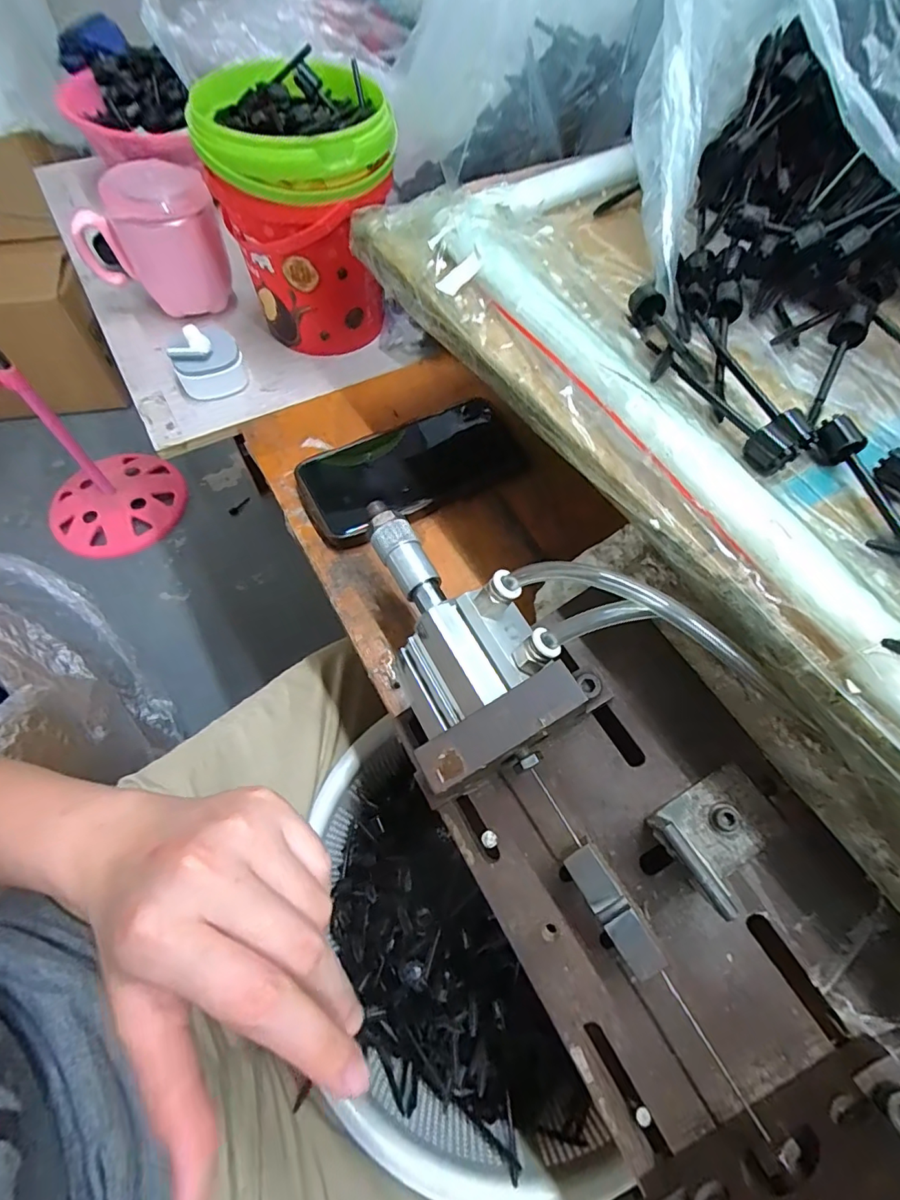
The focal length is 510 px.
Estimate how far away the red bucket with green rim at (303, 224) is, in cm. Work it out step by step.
Opposite edges: (260, 59), (364, 347)
Physical span: about 24.3 cm
Span in pixels = sqrt((364 - 260)^2 + (347 - 59)^2) = 306 px
Depth = focal length * physical span / span in pixels = 510 * 24.3 / 306 = 40.5 cm
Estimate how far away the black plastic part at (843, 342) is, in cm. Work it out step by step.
Opposite edges: (873, 302), (806, 419)
Physical span: about 6.3 cm
Span in pixels = sqrt((873 - 806)^2 + (419 - 302)^2) = 135 px
Depth = focal length * physical span / span in pixels = 510 * 6.3 / 135 = 23.8 cm
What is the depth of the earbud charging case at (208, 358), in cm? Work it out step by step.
Opposite edges: (166, 355), (242, 355)
Physical span: about 6.2 cm
Span in pixels = 242 - 166 = 76 px
Depth = focal length * physical span / span in pixels = 510 * 6.2 / 76 = 41.6 cm
